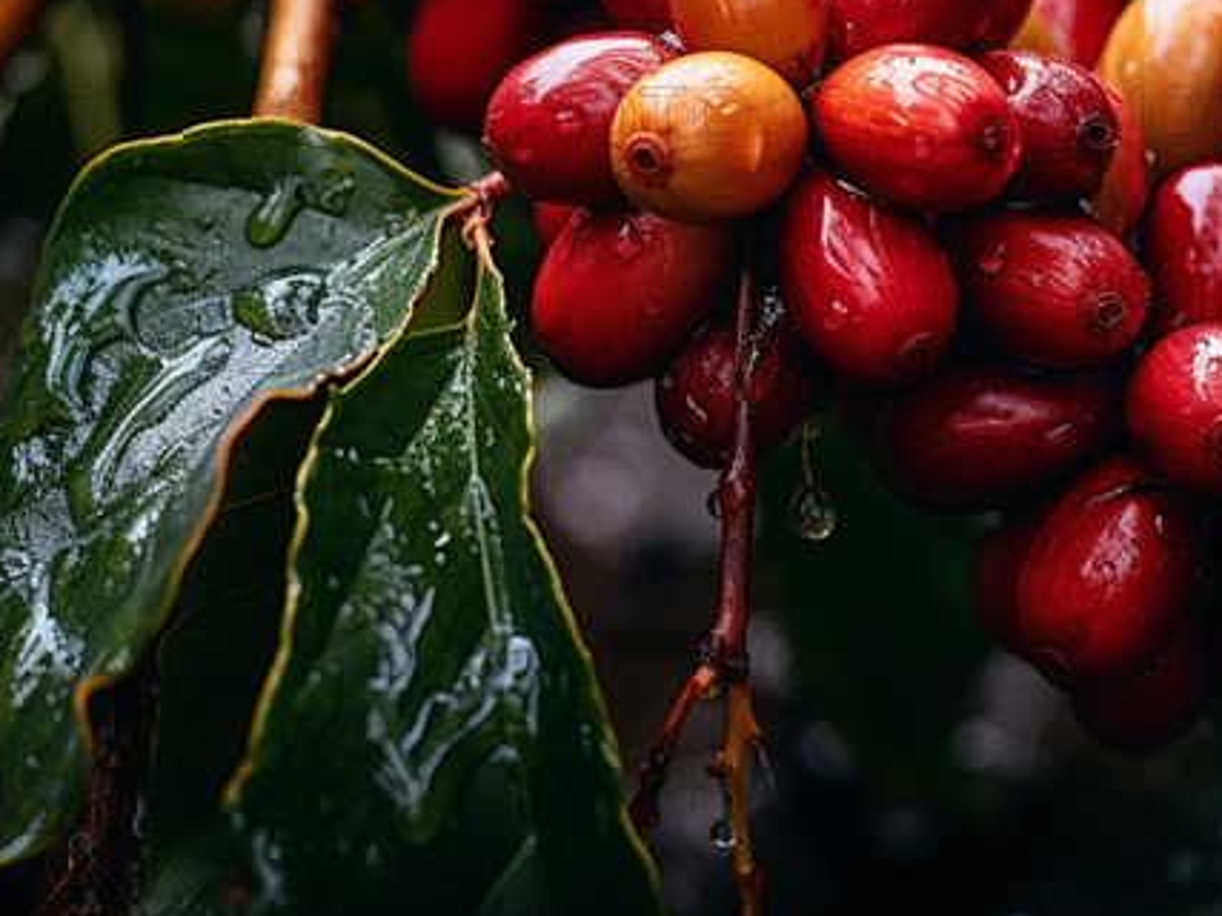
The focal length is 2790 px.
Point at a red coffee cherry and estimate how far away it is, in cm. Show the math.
Pixel: (991, 433)
Edge pixels: (874, 456), (1117, 413)
Apparent span = √((1117 - 874)² + (456 - 413)²) = 247 px
True span ≈ 1.7 cm
Distance = focal length × true span / apparent span = 2790 × 1.7 / 247 = 19.2 cm
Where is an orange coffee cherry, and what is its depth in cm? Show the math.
Pixel: (708, 138)
Edge pixels: (613, 156), (805, 118)
Apparent span = √((805 - 613)² + (156 - 118)²) = 196 px
True span ≈ 1.3 cm
Distance = focal length × true span / apparent span = 2790 × 1.3 / 196 = 18.5 cm
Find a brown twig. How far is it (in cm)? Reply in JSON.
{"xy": [301, 18], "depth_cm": 22.5}
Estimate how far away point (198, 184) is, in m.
0.203
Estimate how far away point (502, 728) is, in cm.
18.1
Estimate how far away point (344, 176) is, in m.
0.202
